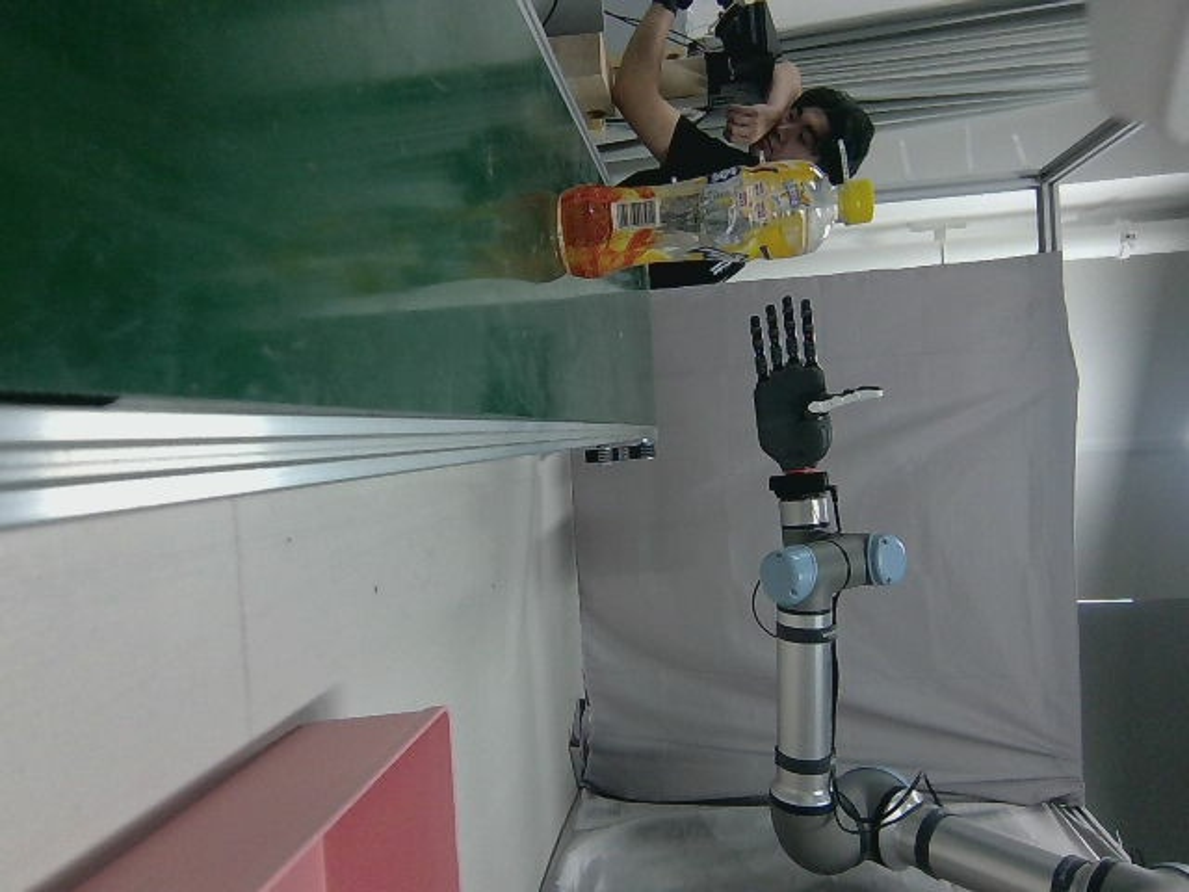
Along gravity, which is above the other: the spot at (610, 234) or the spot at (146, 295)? spot at (610, 234)
